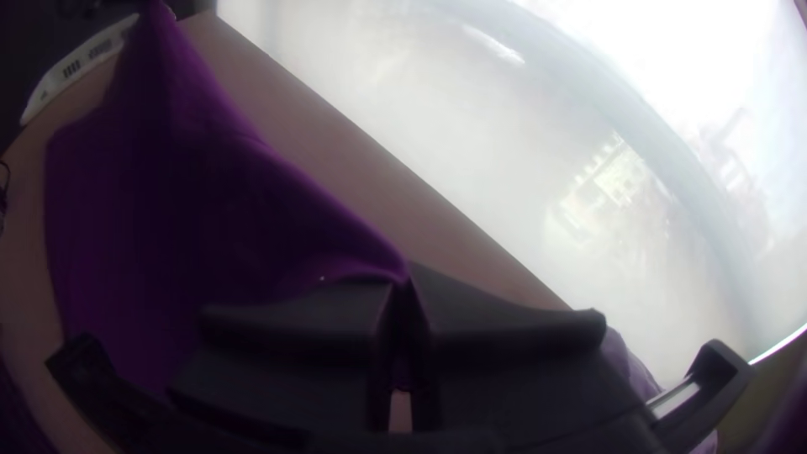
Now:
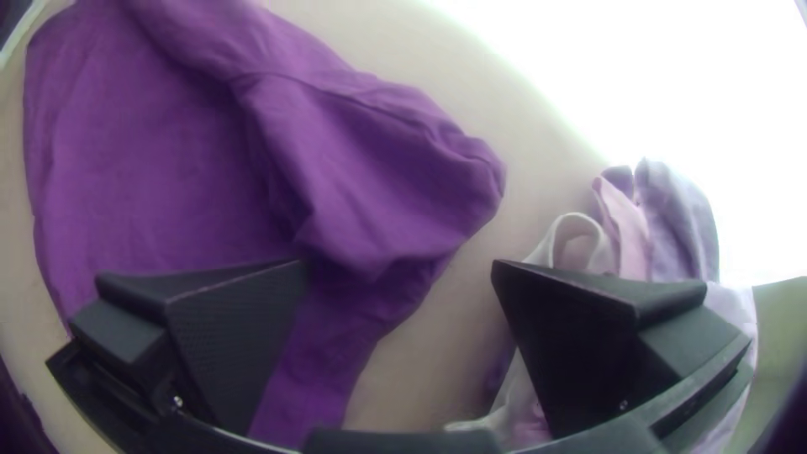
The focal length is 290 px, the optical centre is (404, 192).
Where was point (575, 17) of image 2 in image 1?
[548, 180]
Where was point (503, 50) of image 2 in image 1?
[478, 226]
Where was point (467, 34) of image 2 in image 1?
[449, 215]
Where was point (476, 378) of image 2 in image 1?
out of view
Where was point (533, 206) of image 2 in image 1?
hidden
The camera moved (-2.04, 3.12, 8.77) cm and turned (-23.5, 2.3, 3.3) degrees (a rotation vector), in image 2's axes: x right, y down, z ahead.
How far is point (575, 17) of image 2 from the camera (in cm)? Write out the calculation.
In image 1: (548, 180)
Lens distortion: too large to triangulate
Depth by eye ≈ 24.9 cm
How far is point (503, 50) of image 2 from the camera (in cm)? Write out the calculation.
In image 1: (478, 226)
Lens distortion: too large to triangulate
Depth by eye ≈ 23.5 cm
